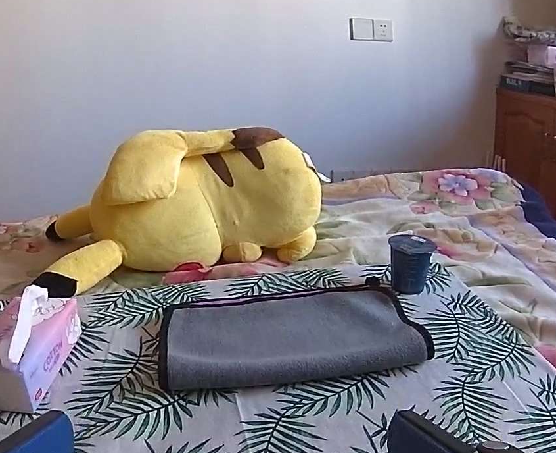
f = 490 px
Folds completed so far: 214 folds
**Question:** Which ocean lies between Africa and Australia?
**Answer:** The Indian Ocean

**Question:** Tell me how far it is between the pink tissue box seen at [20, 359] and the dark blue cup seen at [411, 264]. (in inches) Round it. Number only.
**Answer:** 19

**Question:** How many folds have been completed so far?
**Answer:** 214 folds

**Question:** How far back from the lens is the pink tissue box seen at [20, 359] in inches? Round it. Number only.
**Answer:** 16

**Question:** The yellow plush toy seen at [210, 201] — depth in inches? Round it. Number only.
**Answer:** 30

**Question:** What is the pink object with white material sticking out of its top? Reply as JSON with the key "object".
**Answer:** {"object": "tissue box"}

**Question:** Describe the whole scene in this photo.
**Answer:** The photo shows a bedroom-like space with a floral cover spread out and a large plush toy lying on it. In front is a cloth with a leaf print, holding a folded piece of fabric, a small cup and a box of tissues. Behind them is a plain pale wall with a switch plate, and a wooden cabinet stands at the right.

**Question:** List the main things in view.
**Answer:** Plush toy, tissue box, folded cloth, cup, leaf-print cloth, floral cover, wall switches, wooden cabinet

